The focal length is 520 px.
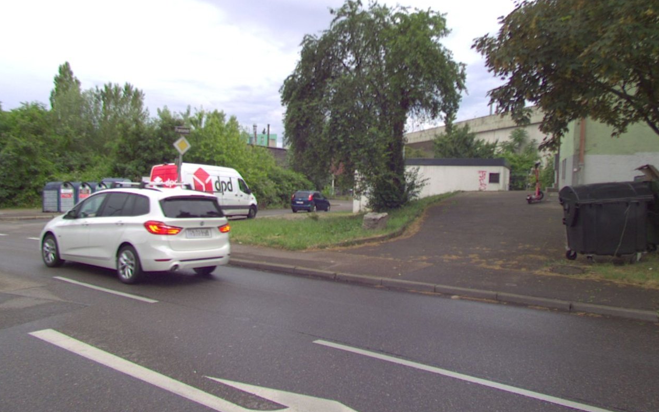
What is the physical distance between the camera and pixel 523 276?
8.93m

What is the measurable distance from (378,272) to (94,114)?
135 ft

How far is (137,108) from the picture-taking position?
4170 centimetres

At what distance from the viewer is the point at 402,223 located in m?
14.3

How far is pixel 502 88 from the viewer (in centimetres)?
871

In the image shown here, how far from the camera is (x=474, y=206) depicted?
54.2 feet

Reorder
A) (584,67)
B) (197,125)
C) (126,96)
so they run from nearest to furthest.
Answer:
1. (584,67)
2. (197,125)
3. (126,96)

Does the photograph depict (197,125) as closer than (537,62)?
No

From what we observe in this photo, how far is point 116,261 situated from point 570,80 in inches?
323

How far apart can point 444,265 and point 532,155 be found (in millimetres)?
40751

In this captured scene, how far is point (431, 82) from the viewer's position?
15325 millimetres

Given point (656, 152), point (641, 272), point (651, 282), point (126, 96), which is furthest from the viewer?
point (126, 96)

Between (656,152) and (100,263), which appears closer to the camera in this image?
(100,263)

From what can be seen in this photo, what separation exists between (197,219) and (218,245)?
20.7 inches

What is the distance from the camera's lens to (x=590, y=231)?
9.35 metres

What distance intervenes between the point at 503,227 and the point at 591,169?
12.6 feet

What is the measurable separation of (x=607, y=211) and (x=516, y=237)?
3184 mm

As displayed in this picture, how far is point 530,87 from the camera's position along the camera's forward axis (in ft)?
27.1

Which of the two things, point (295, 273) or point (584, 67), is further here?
point (295, 273)

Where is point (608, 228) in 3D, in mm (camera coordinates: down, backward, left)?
(377, -9271, -4856)

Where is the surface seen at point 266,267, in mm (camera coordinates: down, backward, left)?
(1208, -10566, 1272)

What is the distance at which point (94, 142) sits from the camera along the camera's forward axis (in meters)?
41.9

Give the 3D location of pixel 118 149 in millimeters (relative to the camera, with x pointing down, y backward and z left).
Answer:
(-3851, -36039, 14708)
